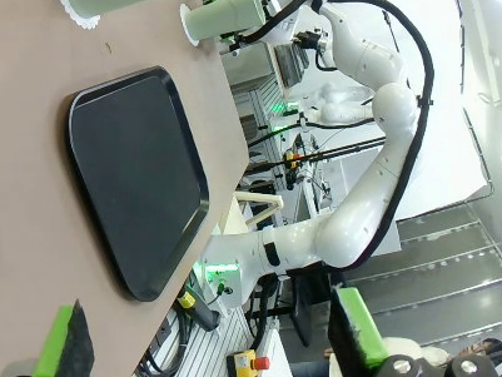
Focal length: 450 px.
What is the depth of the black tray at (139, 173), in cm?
59.8
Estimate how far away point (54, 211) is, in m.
0.418
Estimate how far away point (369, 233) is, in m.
0.960
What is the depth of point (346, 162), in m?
2.573
